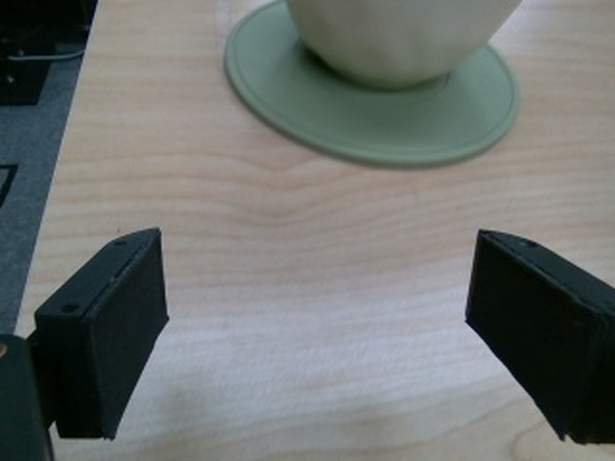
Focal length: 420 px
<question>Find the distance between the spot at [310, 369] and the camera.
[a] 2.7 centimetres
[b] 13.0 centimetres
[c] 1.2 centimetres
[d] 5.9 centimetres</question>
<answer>[b] 13.0 centimetres</answer>
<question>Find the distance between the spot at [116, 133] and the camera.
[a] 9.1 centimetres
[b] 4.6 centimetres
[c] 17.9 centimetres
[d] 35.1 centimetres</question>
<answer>[c] 17.9 centimetres</answer>
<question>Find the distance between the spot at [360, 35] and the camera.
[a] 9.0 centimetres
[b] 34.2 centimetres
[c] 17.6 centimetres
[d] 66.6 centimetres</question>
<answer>[c] 17.6 centimetres</answer>
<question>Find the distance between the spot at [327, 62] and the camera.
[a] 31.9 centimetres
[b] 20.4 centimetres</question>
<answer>[b] 20.4 centimetres</answer>
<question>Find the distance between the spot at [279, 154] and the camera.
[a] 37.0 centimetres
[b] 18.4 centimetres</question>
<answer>[b] 18.4 centimetres</answer>
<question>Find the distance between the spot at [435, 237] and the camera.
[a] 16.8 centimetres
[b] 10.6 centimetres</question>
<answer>[a] 16.8 centimetres</answer>
